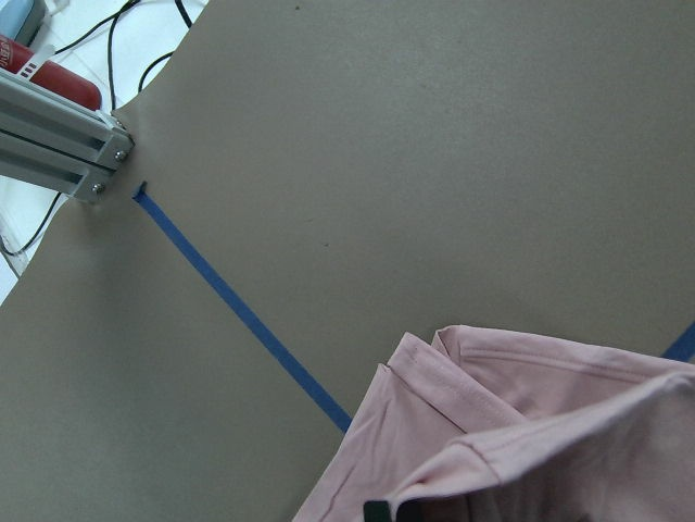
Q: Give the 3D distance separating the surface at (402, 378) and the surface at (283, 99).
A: About 21.0 centimeters.
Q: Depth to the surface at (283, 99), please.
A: About 35.9 centimeters.
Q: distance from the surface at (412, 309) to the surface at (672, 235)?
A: About 14.1 centimeters.
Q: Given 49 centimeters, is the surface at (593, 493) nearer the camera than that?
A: Yes.
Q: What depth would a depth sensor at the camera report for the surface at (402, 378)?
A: About 29.7 centimeters.
